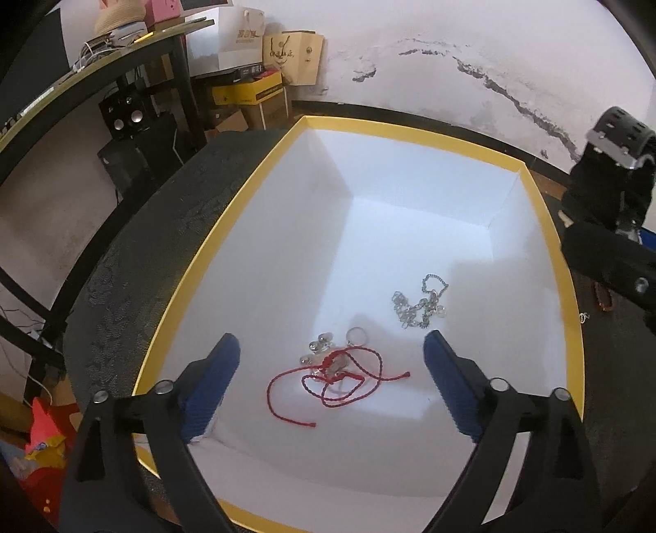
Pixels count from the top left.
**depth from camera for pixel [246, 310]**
20.1 centimetres

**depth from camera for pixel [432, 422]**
16.2 centimetres

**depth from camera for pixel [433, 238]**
26.5 centimetres

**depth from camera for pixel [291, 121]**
124.6 centimetres

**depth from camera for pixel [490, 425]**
4.8 centimetres

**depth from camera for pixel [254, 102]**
93.8 centimetres

